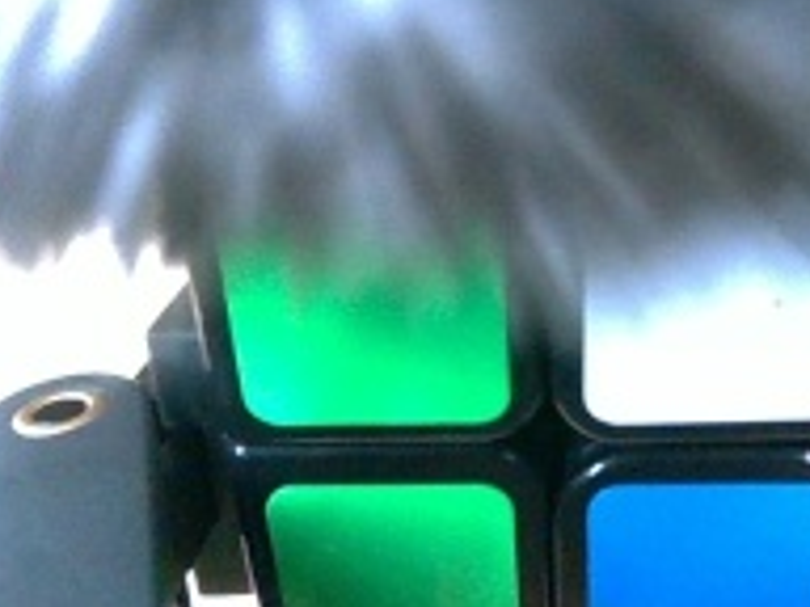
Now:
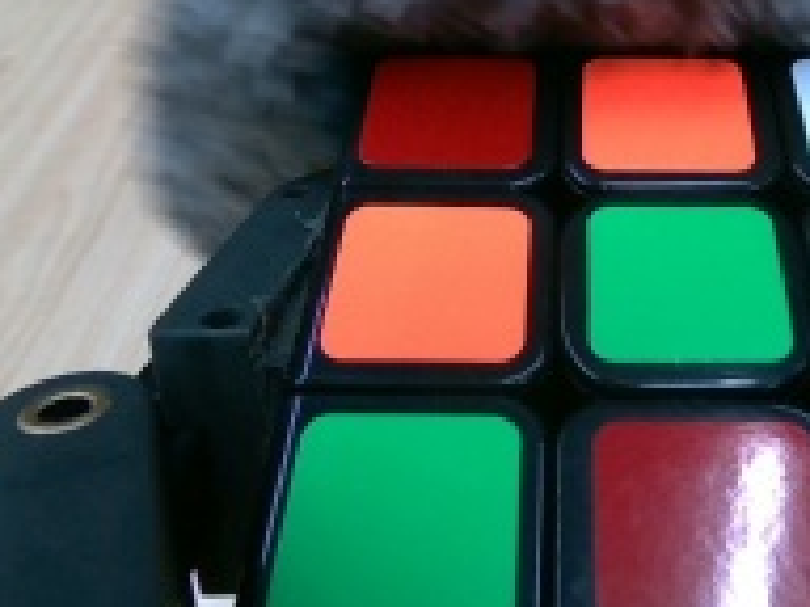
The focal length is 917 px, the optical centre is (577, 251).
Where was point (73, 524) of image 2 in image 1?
on the gripper
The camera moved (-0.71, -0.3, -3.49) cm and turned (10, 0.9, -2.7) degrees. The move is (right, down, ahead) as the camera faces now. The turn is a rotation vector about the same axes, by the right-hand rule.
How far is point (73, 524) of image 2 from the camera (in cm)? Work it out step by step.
Same point in image 1: it moves with the camera, so can't triangulate
Depth ~ 5.9 cm
